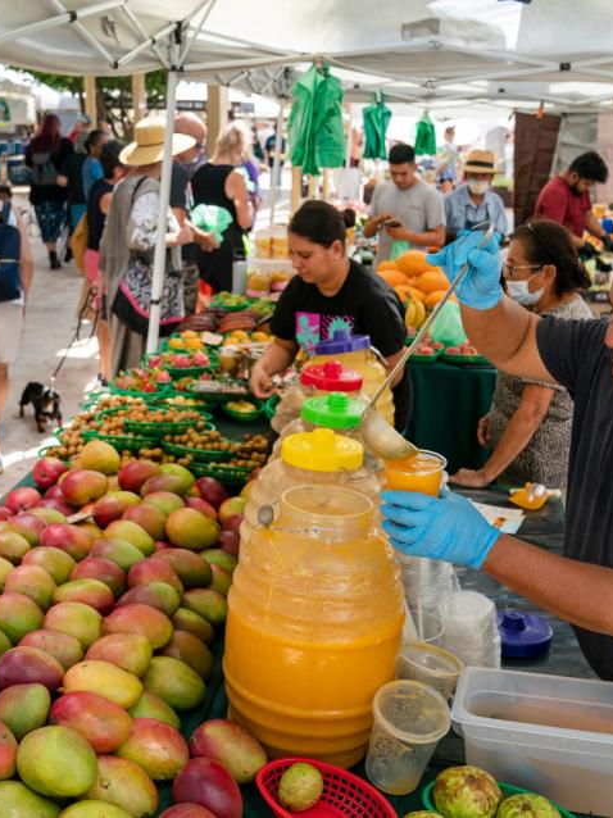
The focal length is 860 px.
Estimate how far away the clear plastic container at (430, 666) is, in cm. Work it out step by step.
Endpoints: (399, 653), (458, 680)
Physical size ~ 14.1 cm
Size in the image = sqrt((458 - 399)**2 + (680 - 653)**2) = 65 px
Depth = focal length * physical size / size in the image = 860 * 14.1 / 65 = 186.6 cm
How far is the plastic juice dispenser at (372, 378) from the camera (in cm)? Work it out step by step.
Endpoints: (310, 355), (395, 419)
Physical size ~ 38.3 cm
Size in the image = sqrt((395 - 310)**2 + (419 - 355)**2) = 106 px
Depth = focal length * physical size / size in the image = 860 * 38.3 / 106 = 310.7 cm
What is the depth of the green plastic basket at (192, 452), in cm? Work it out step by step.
Endpoints: (161, 445), (231, 457)
Physical size ~ 28.2 cm
Size in the image = sqrt((231 - 161)**2 + (457 - 445)**2) = 71 px
Depth = focal length * physical size / size in the image = 860 * 28.2 / 71 = 341.6 cm
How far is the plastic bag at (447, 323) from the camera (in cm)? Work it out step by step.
Endpoints: (449, 300), (449, 347)
Physical size ~ 30.1 cm
Size in the image = 347 - 300 = 47 px
Depth = focal length * physical size / size in the image = 860 * 30.1 / 47 = 550.8 cm
